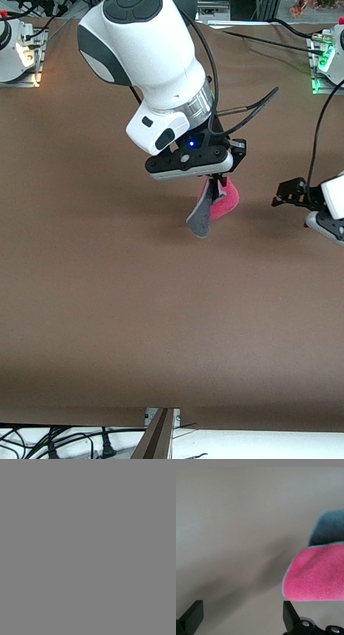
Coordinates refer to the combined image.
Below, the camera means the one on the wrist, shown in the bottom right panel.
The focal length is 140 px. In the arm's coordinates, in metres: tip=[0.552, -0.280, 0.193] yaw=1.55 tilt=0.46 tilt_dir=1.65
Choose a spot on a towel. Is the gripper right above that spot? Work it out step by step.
Towel: at (328, 572)
Where the gripper would land: (213, 575)
Offset right in the picture ~ 0.141 m
Offset up in the picture ~ 0.027 m
Picture right, in the arm's axes = (cos(yaw), sin(yaw)) = (cos(1.55), sin(1.55)) = (0.021, 1.000)
Picture up, in the arm's axes = (-sin(yaw), cos(yaw)) = (-1.000, 0.021)
Move = offset right * picture right + offset up * picture up = 0.141 * (0.021, 1.000) + 0.027 * (-1.000, 0.021) = (-0.024, 0.142) m
Target = tip + move = (0.552, -0.280) + (-0.024, 0.142) = (0.528, -0.138) m
Length of the move = sqrt((-0.024)**2 + 0.142**2) = 0.144 m
Lined up (within 0.02 m)? 0.144 >= 0.02, so no
